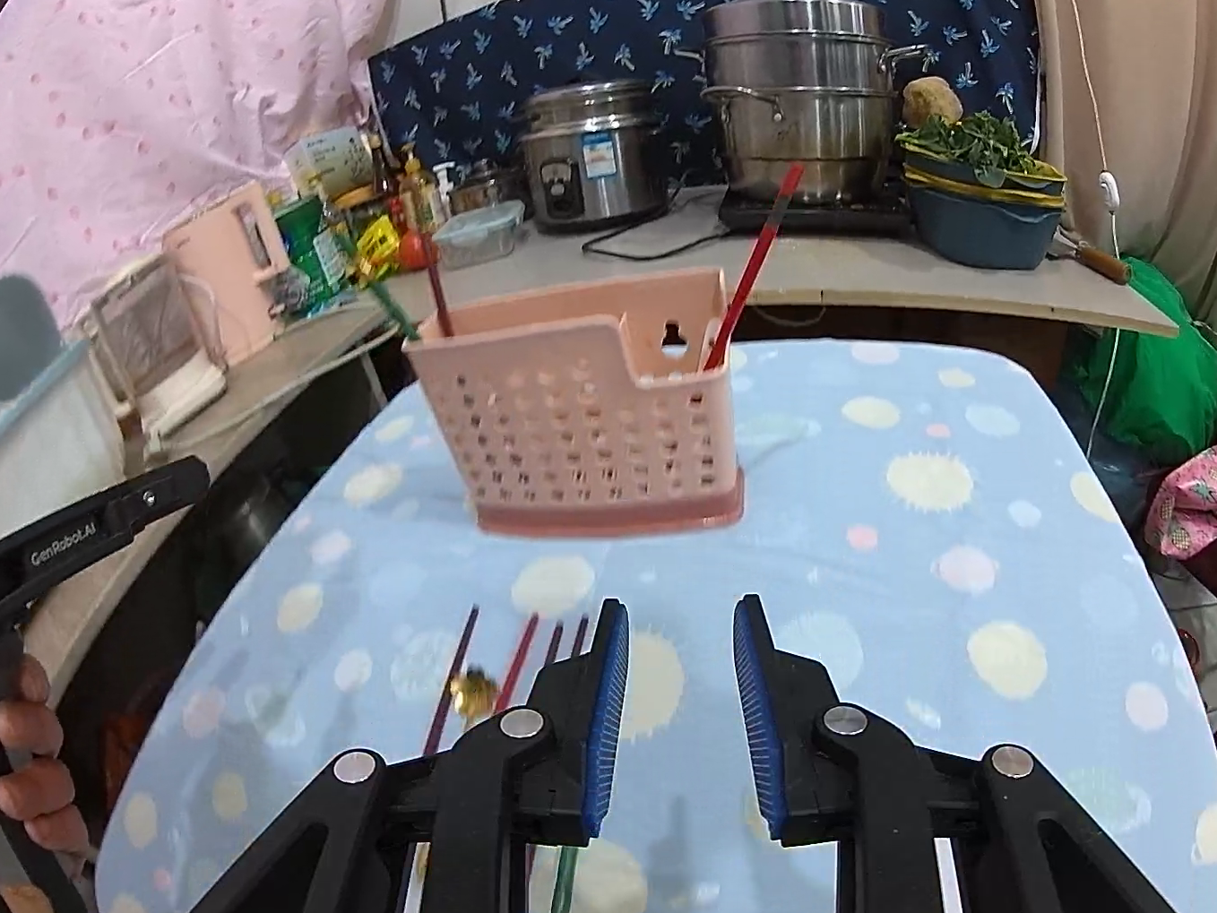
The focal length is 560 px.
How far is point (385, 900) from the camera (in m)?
0.050
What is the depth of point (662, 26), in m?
0.812
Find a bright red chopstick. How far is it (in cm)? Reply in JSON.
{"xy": [792, 175], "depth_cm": 27.1}
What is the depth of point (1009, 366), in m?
0.471
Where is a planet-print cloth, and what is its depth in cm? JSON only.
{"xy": [932, 539], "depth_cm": 31.2}
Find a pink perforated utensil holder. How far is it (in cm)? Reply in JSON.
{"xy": [578, 426], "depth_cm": 30.6}
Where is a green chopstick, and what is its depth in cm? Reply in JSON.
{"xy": [564, 879], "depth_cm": 18.9}
